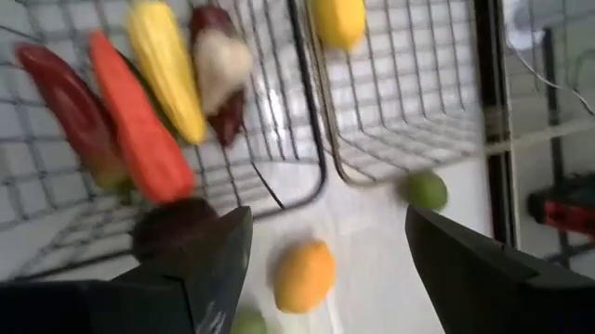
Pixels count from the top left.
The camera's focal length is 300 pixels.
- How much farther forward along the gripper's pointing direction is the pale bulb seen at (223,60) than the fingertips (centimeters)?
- Looks like 14.6 centimeters.
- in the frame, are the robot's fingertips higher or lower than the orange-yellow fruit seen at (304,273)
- In the frame, the robot's fingertips appear higher than the orange-yellow fruit seen at (304,273).
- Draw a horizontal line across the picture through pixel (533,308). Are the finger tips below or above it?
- The finger tips appear above pixel (533,308) in the picture.
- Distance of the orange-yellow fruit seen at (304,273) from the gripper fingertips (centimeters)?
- Approximately 21.9 centimeters.
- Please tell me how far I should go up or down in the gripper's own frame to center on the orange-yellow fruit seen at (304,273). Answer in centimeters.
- Move 15.4 centimeters down.
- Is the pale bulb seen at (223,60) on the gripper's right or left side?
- Left, as far as I can tell.
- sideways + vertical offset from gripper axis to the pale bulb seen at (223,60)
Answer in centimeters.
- It's 6.8 centimeters left and 5.2 centimeters up.
